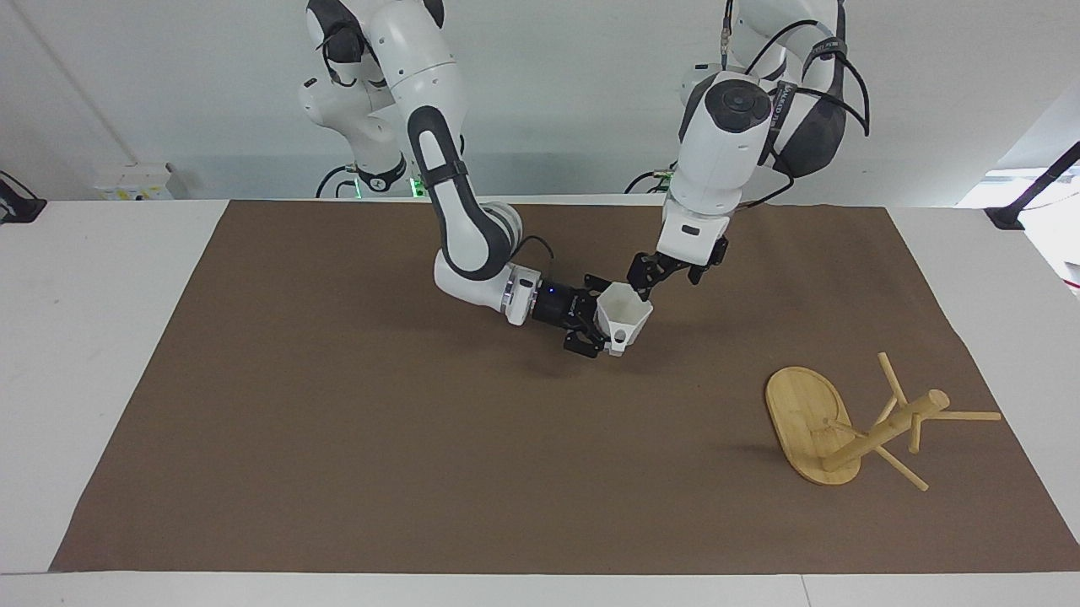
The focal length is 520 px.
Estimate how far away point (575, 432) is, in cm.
91.1
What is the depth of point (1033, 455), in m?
0.907
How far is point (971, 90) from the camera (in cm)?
174.6
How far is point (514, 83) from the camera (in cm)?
166.5
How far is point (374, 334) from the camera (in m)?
1.019
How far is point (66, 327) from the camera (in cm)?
101.3
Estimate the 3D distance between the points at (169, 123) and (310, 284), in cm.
115.4
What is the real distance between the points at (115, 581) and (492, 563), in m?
0.553
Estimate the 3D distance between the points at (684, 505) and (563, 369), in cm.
31.3
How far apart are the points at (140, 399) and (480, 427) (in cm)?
61.2
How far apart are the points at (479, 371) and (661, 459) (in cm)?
36.2
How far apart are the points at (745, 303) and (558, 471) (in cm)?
52.7
